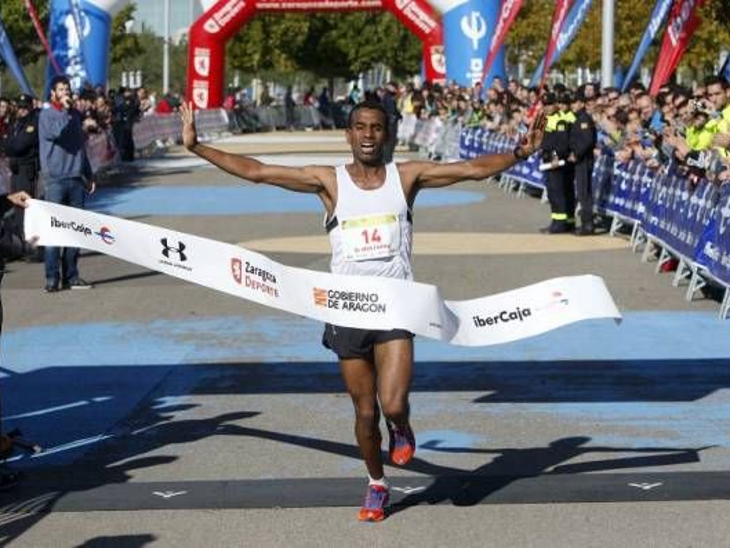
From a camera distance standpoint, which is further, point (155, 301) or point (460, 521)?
point (155, 301)

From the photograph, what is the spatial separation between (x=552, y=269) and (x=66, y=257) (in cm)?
498

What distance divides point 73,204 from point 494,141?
16.2 metres

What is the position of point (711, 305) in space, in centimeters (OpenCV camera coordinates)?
(309, 28, 1546)

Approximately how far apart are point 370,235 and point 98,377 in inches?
180

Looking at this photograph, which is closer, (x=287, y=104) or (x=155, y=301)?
(x=155, y=301)

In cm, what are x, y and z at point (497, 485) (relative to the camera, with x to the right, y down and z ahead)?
(64, 102, 837)

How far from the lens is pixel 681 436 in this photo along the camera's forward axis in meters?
9.69

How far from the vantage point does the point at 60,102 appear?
639 inches

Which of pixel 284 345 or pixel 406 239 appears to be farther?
pixel 284 345

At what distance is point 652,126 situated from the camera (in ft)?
71.3

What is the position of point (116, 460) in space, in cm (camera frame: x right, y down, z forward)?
(-131, 98, 915)

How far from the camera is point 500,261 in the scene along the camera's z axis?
18843 millimetres

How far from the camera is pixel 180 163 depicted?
4131 centimetres

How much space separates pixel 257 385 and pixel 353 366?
3.65m

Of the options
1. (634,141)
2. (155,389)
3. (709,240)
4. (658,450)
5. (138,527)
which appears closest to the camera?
(138,527)

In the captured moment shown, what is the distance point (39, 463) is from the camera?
9.13m

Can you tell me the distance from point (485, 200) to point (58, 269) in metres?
13.1

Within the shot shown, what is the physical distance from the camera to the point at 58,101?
1624 cm

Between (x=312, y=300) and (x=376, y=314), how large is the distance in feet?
1.77

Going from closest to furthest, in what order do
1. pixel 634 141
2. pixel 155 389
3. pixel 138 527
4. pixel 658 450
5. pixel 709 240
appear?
pixel 138 527 < pixel 658 450 < pixel 155 389 < pixel 709 240 < pixel 634 141

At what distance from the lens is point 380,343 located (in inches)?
312

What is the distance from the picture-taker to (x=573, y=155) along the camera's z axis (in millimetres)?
21983
